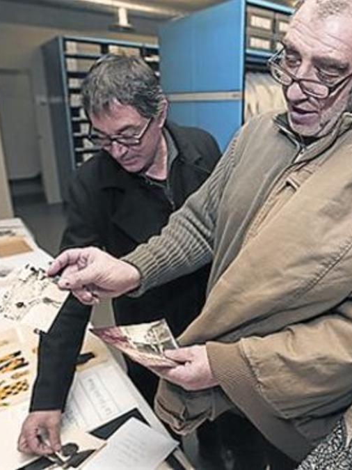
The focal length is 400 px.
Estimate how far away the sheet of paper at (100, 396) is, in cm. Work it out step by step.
Edge pixels: (65, 421), (133, 387)
Real size ≈ 17.7 cm
Apparent size = √((133 - 65)² + (421 - 387)²) = 76 px
Distance = focal length × real size / apparent size = 400 × 17.7 / 76 = 93.2 cm
